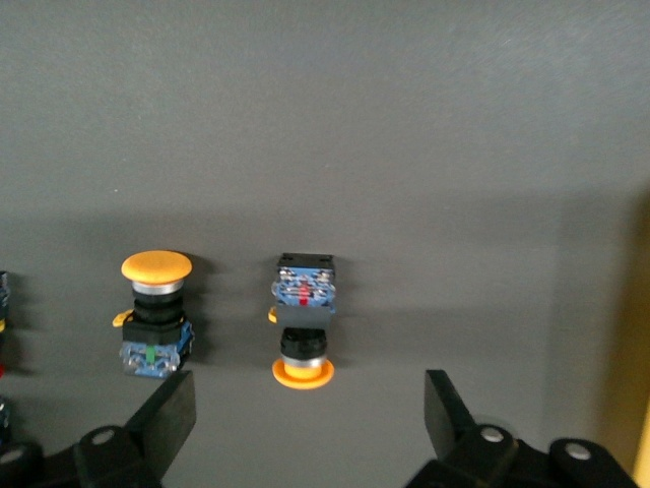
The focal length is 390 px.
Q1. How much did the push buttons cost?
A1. The photo can't show what the push buttons cost, so I can't tell.

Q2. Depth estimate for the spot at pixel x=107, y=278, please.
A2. about 261 mm

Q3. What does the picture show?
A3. Two push-button switches with yellow-orange caps lie on a grey surface, with black gripper fingers at the bottom and parts of other objects at the left edge.

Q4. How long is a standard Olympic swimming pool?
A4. A standard Olympic swimming pool is 50 metres long.

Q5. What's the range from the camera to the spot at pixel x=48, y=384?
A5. about 285 mm

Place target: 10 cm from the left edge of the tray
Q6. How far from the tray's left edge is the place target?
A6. The place target is 10 cm from the tray's left edge.

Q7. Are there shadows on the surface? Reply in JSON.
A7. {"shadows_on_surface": true}

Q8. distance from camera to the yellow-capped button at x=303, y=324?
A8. about 237 mm

